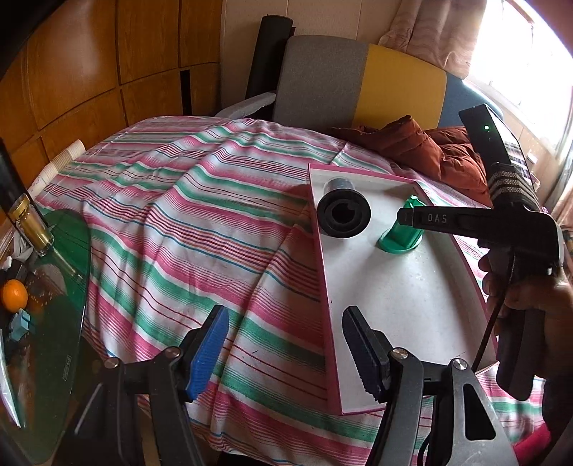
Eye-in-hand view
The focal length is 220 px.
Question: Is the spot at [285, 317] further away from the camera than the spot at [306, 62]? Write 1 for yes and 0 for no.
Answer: 0

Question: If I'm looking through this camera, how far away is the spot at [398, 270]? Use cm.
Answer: 22.2 centimeters

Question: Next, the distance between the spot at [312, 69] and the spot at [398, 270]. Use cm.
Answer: 97.8 centimeters

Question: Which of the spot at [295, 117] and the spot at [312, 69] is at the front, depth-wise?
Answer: The spot at [312, 69]

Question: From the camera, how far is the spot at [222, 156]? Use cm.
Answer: 35.7 centimeters

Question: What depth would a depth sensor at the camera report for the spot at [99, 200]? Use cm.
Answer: 26.7 centimeters

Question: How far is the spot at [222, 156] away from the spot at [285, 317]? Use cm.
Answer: 30.6 centimeters

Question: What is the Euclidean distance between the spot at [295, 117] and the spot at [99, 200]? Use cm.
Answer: 91.8 centimeters

